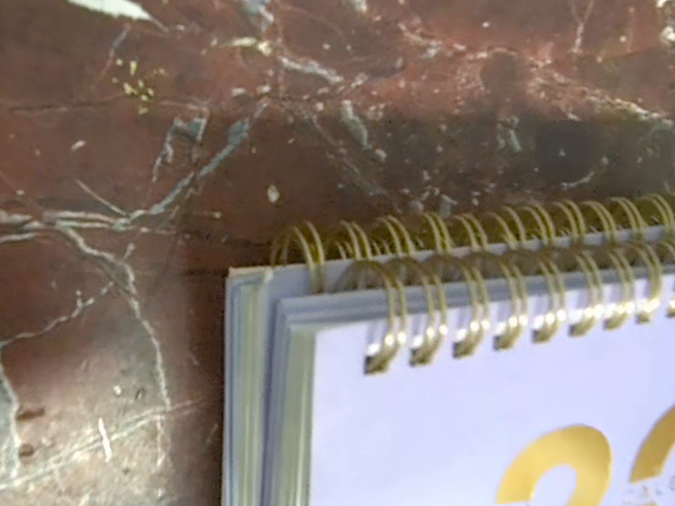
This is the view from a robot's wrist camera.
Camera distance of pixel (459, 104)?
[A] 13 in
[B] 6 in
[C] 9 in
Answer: B
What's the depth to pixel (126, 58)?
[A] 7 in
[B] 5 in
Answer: B
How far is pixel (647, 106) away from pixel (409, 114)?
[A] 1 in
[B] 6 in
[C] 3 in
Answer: C
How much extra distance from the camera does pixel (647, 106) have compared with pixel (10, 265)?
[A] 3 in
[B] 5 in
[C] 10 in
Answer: A
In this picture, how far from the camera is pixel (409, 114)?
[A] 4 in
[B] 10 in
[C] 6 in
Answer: C
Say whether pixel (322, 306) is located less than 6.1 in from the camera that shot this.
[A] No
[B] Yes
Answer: B
